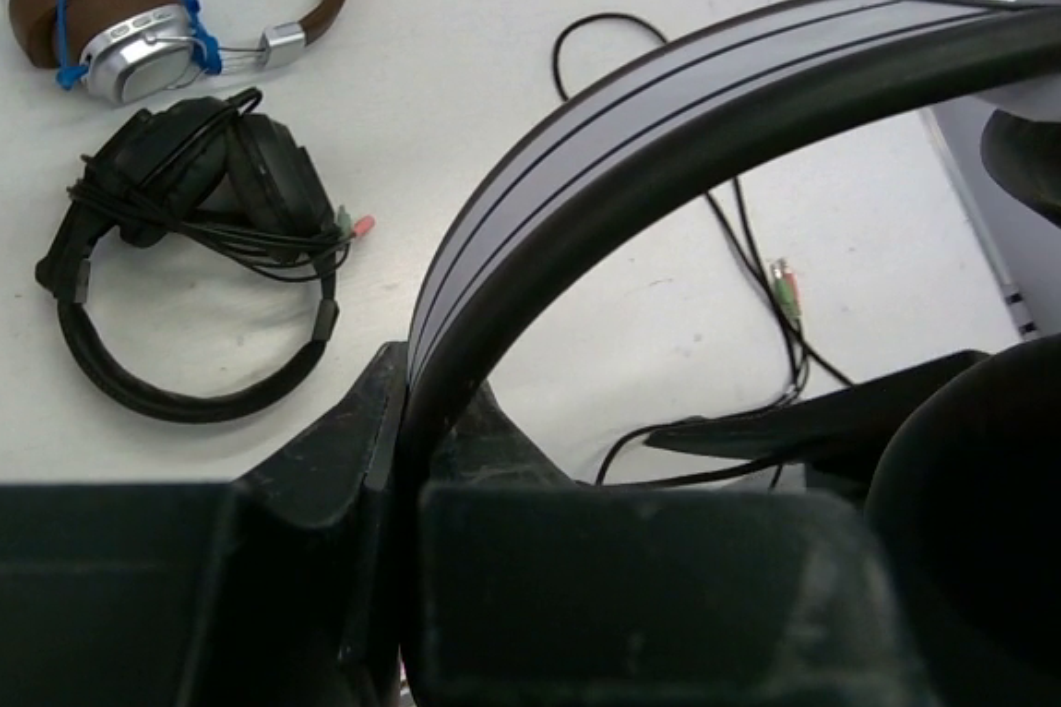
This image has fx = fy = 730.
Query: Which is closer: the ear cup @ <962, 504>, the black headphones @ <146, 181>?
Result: The ear cup.
